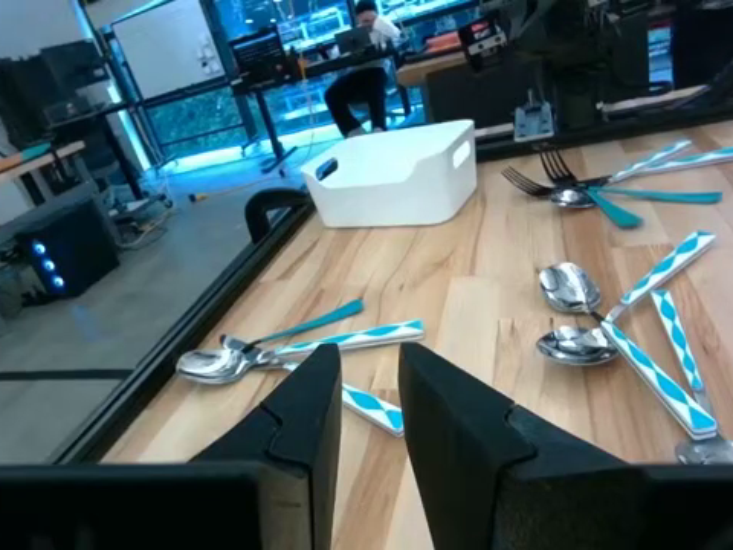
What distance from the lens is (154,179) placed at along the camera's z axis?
192.47 inches

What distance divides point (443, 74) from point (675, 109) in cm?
127.0

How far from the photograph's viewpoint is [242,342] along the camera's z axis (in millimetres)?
438

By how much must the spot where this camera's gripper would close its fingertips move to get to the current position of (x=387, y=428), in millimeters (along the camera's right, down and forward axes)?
(12, 75, 197)

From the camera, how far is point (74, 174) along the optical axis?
3380 mm

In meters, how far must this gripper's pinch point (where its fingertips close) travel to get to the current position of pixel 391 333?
0.282

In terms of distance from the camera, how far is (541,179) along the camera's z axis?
610mm

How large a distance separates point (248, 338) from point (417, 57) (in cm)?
187.9

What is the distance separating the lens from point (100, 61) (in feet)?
11.856

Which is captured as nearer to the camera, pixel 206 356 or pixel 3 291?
pixel 206 356

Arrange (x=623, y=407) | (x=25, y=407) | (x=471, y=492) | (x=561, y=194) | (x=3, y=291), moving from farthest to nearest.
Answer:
(x=3, y=291), (x=25, y=407), (x=561, y=194), (x=623, y=407), (x=471, y=492)

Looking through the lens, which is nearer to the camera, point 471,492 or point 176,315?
point 471,492

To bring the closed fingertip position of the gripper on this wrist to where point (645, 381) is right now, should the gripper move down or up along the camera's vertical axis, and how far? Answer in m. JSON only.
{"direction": "down", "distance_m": 0.039}

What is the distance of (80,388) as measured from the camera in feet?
6.571

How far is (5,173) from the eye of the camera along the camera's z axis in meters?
2.725

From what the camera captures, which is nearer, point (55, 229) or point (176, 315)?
point (176, 315)

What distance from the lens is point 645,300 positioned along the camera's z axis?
0.363m

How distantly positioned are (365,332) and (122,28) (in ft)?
17.606

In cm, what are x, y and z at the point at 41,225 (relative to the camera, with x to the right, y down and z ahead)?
(-193.8, -29.8, 278.5)

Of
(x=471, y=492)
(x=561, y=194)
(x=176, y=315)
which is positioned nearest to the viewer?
(x=471, y=492)

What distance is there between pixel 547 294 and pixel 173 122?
5176 millimetres

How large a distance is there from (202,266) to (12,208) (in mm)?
1479

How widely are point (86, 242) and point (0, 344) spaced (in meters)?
0.787

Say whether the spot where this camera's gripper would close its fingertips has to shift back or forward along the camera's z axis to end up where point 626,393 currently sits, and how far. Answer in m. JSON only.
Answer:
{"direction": "forward", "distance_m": 0.184}

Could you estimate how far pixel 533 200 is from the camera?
560 mm

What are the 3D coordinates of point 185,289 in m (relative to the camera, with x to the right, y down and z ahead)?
(-0.995, 0.079, 2.638)

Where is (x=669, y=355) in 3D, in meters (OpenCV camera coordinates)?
(0.182, 0.048, 0.313)
